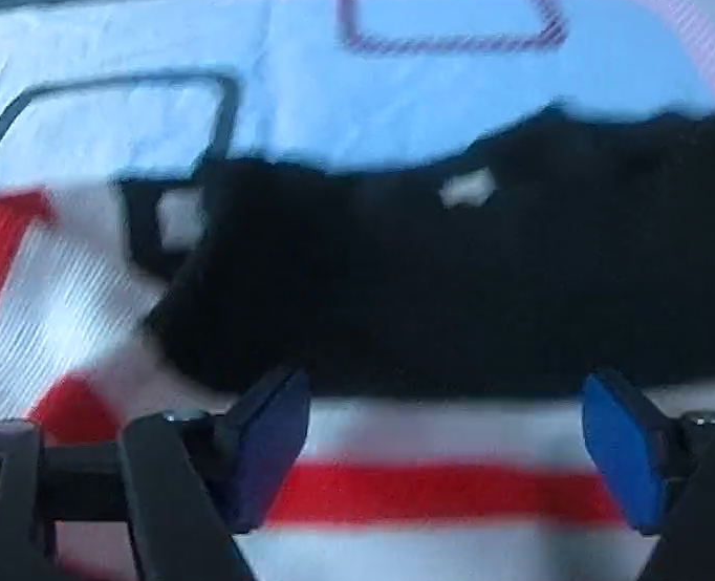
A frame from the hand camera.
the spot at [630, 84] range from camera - 31.0 centimetres
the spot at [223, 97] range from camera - 30.8 centimetres
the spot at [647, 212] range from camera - 24.3 centimetres
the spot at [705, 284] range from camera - 22.2 centimetres
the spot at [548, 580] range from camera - 15.3 centimetres
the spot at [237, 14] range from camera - 35.7 centimetres
